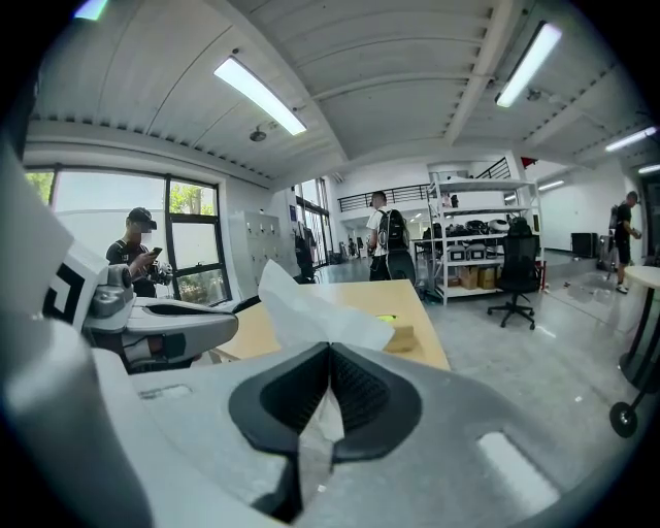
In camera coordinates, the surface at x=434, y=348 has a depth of 0.35 metres.
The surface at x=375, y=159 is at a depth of 2.47 metres.
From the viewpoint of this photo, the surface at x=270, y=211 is 3.26 metres away.
